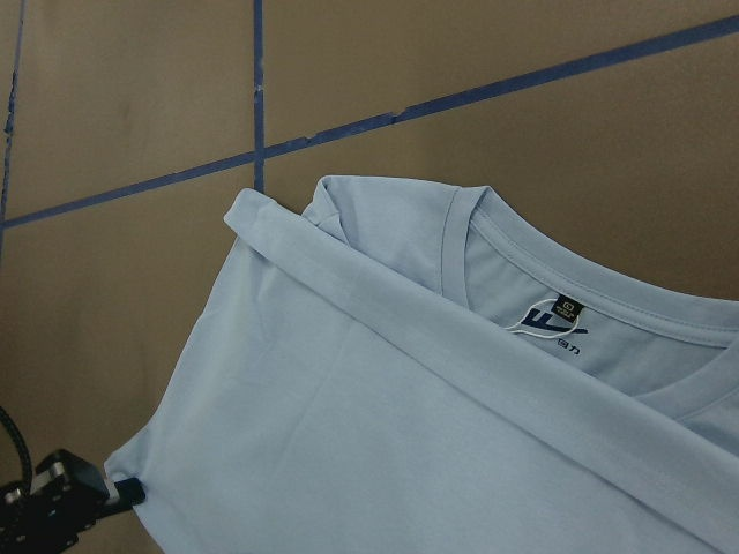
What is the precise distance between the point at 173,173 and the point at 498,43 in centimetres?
31.2

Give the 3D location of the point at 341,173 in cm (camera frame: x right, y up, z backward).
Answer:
(-2.3, 7.8, -41.1)

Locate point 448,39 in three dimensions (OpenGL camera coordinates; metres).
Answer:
(0.056, 0.169, -0.382)

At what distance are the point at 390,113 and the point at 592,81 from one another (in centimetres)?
13.9

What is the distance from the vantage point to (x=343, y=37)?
42.8cm

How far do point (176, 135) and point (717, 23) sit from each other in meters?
0.435

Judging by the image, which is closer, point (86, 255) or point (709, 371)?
point (709, 371)

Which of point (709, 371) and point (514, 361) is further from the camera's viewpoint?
point (514, 361)

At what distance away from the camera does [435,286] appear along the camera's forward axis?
0.359 metres

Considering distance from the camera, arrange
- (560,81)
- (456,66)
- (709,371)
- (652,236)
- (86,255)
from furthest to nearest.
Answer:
(86,255), (456,66), (560,81), (652,236), (709,371)

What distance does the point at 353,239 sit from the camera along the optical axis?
1.294 ft

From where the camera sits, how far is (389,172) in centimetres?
38.9

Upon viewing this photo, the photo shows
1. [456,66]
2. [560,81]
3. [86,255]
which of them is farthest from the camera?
[86,255]

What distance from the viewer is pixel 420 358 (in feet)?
1.165

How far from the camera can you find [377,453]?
361 mm

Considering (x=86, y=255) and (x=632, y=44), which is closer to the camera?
(x=632, y=44)

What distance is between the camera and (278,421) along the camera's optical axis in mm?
403

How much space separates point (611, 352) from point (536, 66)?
0.188 m

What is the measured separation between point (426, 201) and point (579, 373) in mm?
149

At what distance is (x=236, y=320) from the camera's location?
43.7cm

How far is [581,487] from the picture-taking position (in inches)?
11.84

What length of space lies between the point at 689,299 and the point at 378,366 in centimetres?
19.3

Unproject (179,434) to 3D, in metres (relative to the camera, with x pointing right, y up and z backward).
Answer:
(-0.160, -0.133, -0.447)
